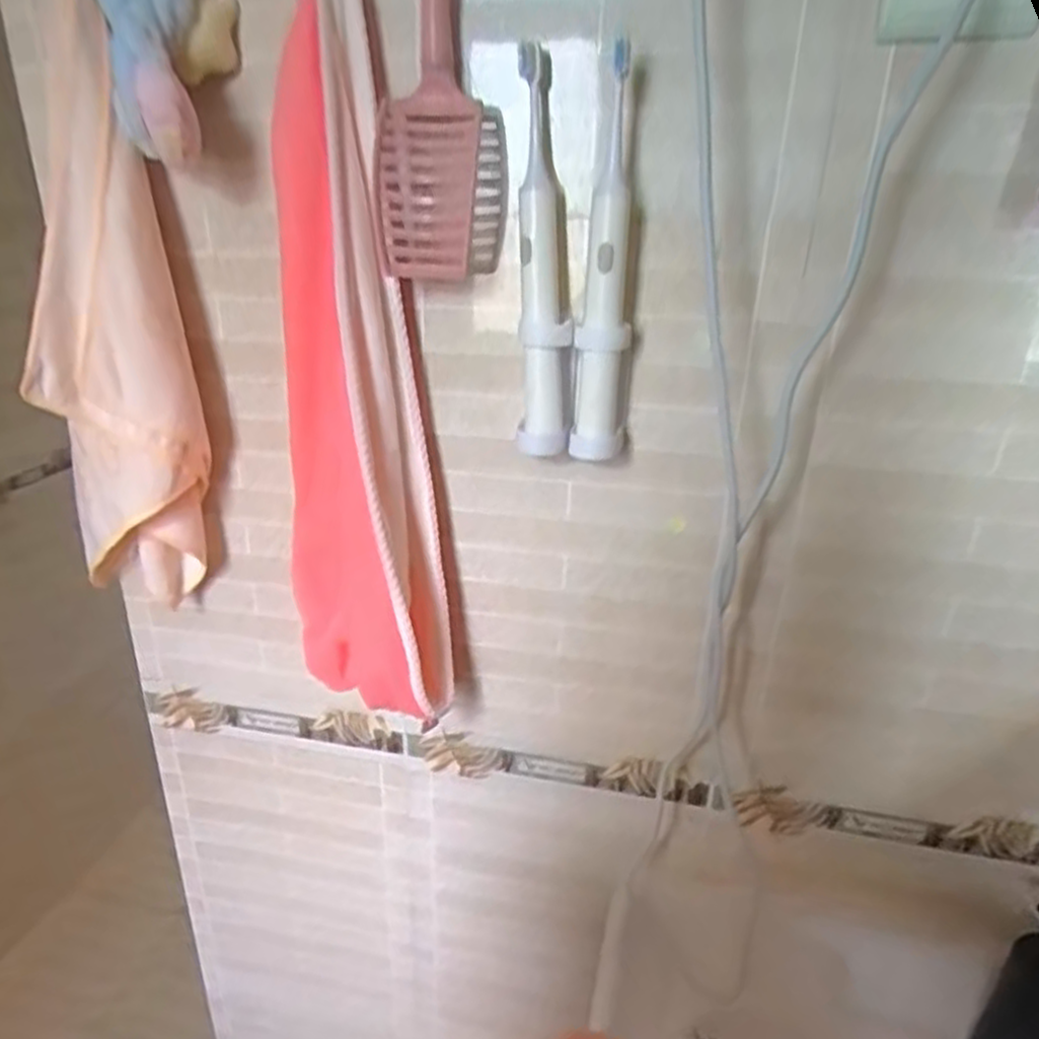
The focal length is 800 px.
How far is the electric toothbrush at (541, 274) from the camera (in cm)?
56.6
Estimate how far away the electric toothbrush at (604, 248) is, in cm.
55.2
